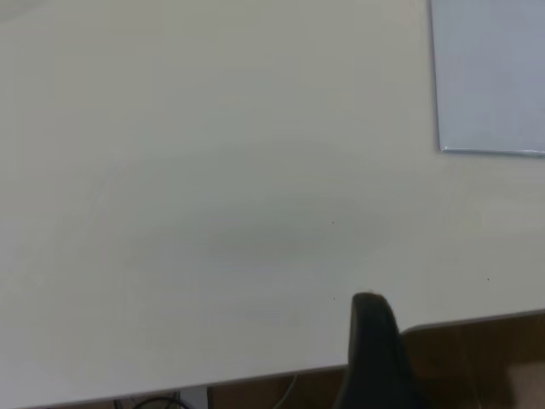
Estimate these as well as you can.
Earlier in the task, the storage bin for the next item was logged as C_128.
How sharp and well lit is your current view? Slightly soft, with dim, uneven lighting
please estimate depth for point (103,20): The depth is 63cm.
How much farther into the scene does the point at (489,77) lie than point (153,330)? About 10cm.
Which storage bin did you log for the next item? The storage bin logged for the next item was C_128.
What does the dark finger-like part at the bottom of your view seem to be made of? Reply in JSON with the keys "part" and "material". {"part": "dark finger-like part", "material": "probably plastic or rubber"}
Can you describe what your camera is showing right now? I'm looking down at a pale, mostly bare tabletop, with part of a flat grey rectangular item at the upper right. A dark finger-like shape, probably part of my gripper, pokes in from the bottom. Below the table's front edge there is a brown area and some cables at the lower left.
